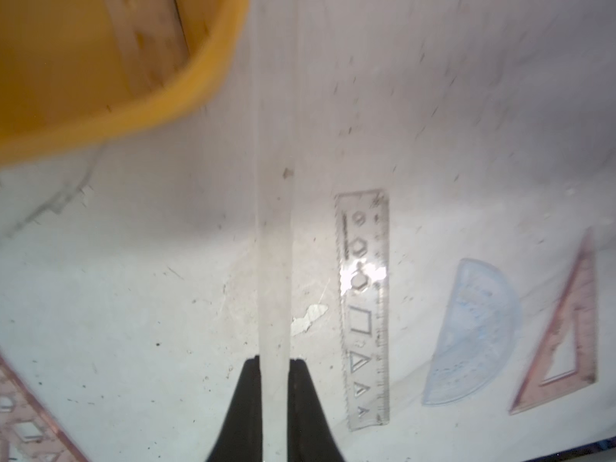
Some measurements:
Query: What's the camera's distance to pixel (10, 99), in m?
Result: 0.109 meters
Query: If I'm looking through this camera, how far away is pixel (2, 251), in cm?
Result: 12.5 centimeters
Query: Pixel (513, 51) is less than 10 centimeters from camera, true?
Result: no
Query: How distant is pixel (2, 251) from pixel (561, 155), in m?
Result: 0.329 meters
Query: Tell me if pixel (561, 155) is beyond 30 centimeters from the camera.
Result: no
